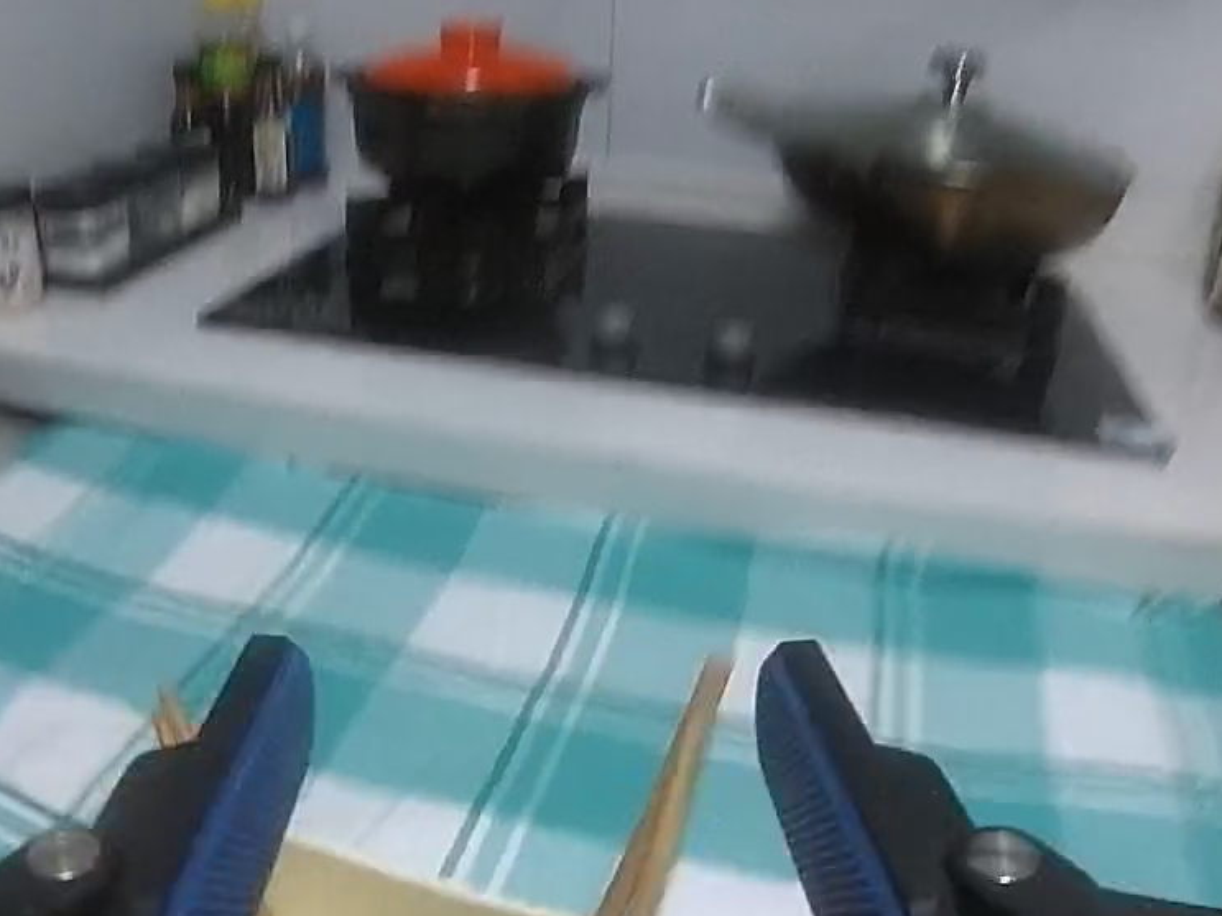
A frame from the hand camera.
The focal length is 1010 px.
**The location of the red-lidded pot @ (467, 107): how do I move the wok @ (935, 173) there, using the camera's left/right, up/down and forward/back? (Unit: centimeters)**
33.5 to the left, 7.9 up and 14.6 forward

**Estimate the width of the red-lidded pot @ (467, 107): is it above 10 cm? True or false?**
True

